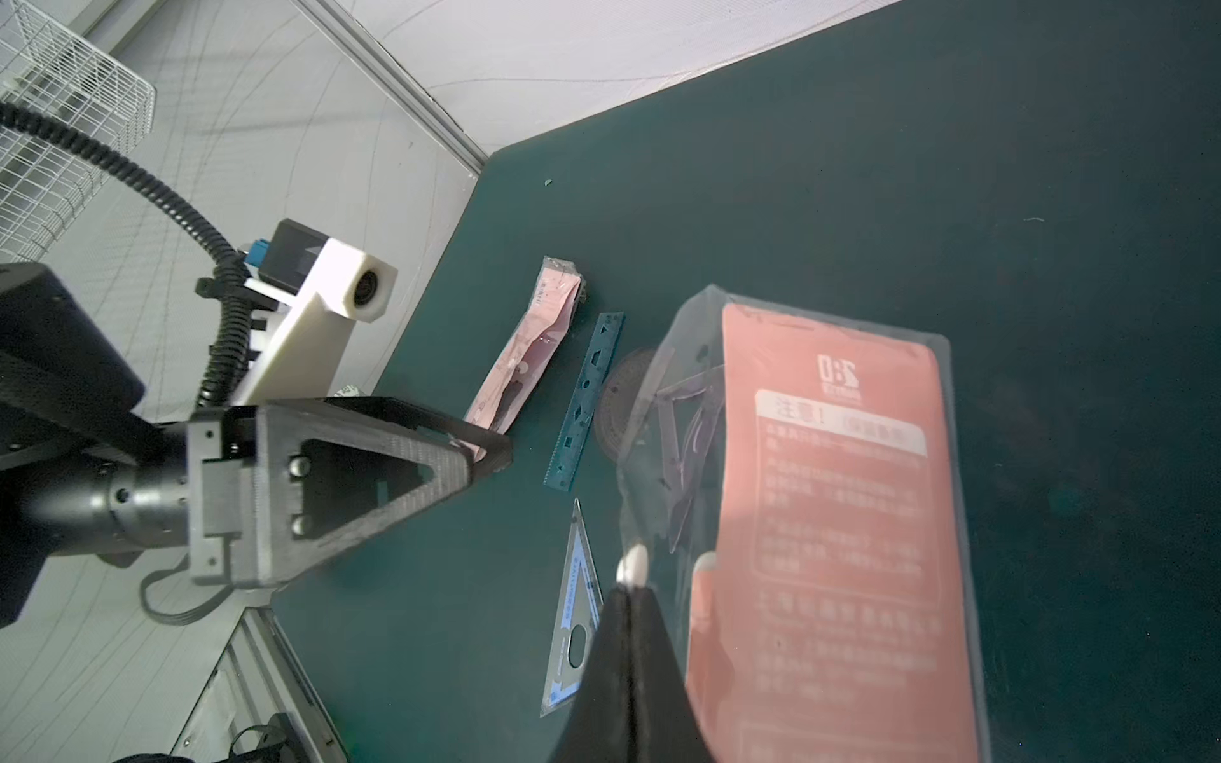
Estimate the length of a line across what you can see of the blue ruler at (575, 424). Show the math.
True size ≈ 16.2 cm
Edges: (555, 488), (612, 313)
Size in pixels = √((612 - 555)² + (488 - 313)²) = 184 px
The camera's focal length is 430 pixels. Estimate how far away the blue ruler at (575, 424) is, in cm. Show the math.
Depth = focal length × true size / size in pixels = 430 × 16.2 / 184 = 37.9 cm
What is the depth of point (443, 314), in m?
0.628
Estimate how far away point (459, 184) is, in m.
0.744
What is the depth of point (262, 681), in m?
0.491
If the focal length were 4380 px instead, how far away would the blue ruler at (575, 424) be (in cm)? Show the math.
Depth = focal length × true size / size in pixels = 4380 × 16.2 / 184 = 385.6 cm
